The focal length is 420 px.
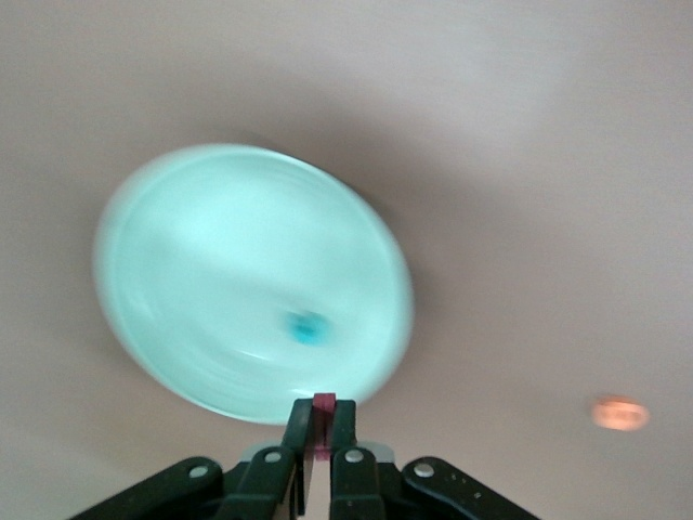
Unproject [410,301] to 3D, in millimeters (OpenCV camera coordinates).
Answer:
(42, 26, 290)

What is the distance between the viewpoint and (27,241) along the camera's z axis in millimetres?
296

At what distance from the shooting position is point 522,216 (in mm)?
260

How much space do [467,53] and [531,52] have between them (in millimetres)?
34

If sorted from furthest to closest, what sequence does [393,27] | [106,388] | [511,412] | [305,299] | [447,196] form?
[106,388]
[511,412]
[305,299]
[447,196]
[393,27]

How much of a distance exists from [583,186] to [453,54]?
0.11 meters

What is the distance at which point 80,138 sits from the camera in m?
0.26

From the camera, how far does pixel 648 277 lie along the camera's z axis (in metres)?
0.27

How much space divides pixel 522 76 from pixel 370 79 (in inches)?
3.29

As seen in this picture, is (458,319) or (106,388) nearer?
(458,319)

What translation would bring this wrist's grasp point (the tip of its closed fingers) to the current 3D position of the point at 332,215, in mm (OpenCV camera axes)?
(0, -94, 101)

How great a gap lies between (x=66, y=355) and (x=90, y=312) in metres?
0.05

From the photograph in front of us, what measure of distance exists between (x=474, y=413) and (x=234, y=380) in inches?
7.31

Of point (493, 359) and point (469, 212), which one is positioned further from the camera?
point (493, 359)

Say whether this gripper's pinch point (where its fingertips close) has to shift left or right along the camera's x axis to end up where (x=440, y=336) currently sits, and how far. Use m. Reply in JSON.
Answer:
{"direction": "right", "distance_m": 0.075}

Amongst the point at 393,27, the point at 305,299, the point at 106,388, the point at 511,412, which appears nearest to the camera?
the point at 393,27

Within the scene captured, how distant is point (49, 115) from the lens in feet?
0.85

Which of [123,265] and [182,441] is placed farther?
[182,441]

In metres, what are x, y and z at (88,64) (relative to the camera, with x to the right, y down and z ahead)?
(-0.154, -0.118, 0.245)

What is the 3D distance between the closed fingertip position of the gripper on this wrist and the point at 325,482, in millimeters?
236

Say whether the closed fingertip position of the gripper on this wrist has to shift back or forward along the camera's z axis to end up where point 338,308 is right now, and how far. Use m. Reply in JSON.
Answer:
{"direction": "forward", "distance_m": 0.128}

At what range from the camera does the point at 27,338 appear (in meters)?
0.33

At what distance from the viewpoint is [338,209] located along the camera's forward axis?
262mm

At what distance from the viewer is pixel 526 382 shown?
30.8 cm

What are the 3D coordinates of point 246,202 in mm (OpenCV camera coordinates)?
(-66, -40, 268)

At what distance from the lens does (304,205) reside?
0.27 meters

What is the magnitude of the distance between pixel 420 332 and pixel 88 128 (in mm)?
255
